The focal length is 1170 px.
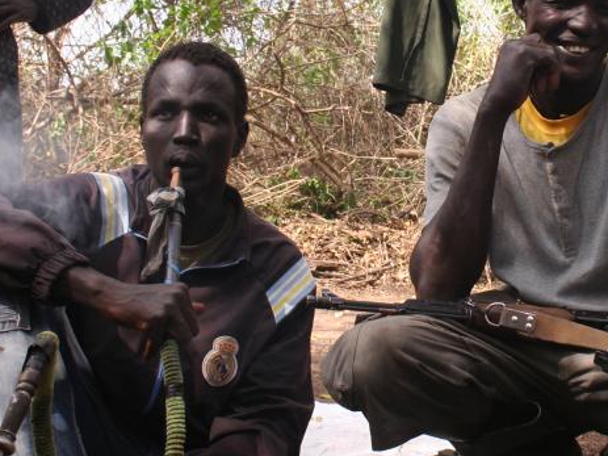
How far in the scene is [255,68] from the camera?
790 centimetres

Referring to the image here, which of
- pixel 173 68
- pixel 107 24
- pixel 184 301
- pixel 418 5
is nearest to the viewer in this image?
pixel 184 301

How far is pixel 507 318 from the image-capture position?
2420 mm

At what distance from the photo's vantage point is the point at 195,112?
8.76 ft

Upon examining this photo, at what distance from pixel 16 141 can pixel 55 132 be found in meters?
4.16

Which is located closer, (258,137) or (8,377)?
(8,377)

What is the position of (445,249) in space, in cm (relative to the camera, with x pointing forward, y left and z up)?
(256, -31, -5)

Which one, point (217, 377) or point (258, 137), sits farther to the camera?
point (258, 137)

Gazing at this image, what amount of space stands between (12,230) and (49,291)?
0.14 metres

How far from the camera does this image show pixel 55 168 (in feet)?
24.5

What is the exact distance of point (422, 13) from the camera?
4.18 meters

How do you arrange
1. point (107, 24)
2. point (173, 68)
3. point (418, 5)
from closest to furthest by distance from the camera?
point (173, 68), point (418, 5), point (107, 24)

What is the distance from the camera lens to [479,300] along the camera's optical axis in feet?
8.52

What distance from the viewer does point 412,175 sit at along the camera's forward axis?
7.74 meters

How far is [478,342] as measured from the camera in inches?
98.2

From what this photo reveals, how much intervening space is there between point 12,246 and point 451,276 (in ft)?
3.03

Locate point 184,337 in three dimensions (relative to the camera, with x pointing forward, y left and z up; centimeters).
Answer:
(227, 22, -21)

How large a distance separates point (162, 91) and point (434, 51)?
1.67 m

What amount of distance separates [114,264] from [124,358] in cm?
21

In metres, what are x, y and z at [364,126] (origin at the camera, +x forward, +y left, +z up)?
(8.02, -0.41, 0.69)

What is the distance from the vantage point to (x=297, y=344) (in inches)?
106

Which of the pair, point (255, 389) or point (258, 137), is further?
point (258, 137)

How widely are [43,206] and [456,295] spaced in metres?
0.93
